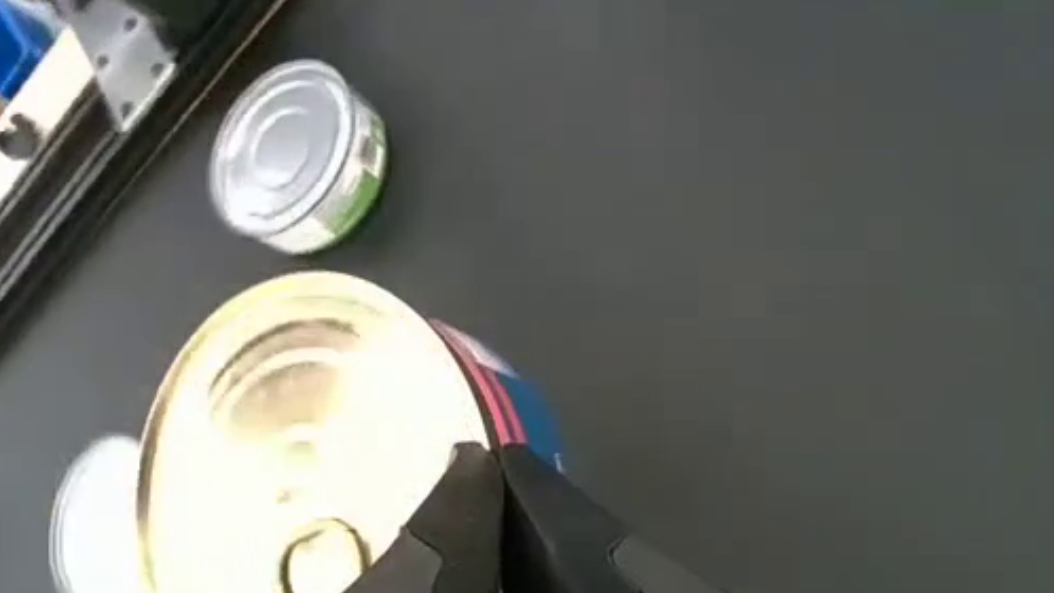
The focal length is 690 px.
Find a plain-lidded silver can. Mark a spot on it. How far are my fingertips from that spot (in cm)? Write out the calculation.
Where the fingertips would meet: at (496, 486), depth ≈ 11.0 cm
Plain-lidded silver can: at (303, 149), depth ≈ 31.2 cm
Forward = object depth - fingertip depth = 31.2 - 11.0 = 20.2 cm
Right of the fingertips ≈ -6.9 cm
Down from the fingertips ≈ -11.8 cm
Total distance = sqrt(forward^2 + right^2 + down^2) = sqrt(20.2^2 + (-6.9)^2 + (-11.8)^2) = 24.4 cm
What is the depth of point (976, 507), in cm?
18.9
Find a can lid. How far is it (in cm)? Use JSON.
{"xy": [96, 547], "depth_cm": 32.0}
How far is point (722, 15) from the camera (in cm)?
25.4
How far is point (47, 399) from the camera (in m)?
0.418
